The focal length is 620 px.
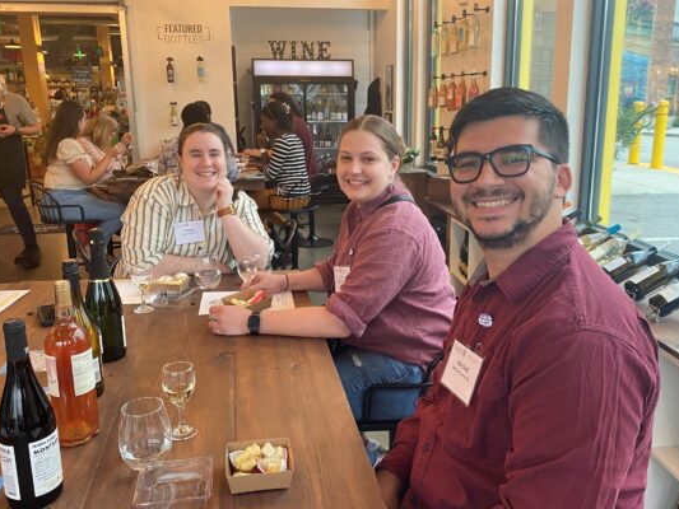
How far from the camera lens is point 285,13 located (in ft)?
29.6

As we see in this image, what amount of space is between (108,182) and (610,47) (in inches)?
158

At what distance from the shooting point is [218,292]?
2363 mm

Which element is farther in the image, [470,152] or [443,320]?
[443,320]

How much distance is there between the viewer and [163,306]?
220 cm

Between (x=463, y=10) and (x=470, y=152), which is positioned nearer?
(x=470, y=152)

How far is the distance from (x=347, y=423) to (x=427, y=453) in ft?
0.61

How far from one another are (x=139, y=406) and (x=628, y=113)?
9.58 ft

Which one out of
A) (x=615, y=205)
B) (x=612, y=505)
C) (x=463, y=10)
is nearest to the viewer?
(x=612, y=505)

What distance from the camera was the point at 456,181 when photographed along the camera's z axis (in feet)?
4.03

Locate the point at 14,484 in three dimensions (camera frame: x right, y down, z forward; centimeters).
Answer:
(-54, 38, 107)

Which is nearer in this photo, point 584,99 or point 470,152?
point 470,152

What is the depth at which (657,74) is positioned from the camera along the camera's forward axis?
2.92 meters

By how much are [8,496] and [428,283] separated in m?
1.35

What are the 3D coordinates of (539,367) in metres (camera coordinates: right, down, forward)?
(0.32, 0.18, 0.97)

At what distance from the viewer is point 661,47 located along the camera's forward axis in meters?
2.88

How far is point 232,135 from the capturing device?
841 centimetres

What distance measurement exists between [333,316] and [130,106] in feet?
22.8

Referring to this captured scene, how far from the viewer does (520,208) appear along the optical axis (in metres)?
1.15

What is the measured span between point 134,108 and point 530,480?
791 cm

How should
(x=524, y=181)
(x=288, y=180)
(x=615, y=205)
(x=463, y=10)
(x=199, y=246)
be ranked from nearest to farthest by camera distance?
1. (x=524, y=181)
2. (x=199, y=246)
3. (x=615, y=205)
4. (x=463, y=10)
5. (x=288, y=180)

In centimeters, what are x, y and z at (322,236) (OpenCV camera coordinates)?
(-19, -21, 712)

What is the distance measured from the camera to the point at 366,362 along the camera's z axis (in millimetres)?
2098
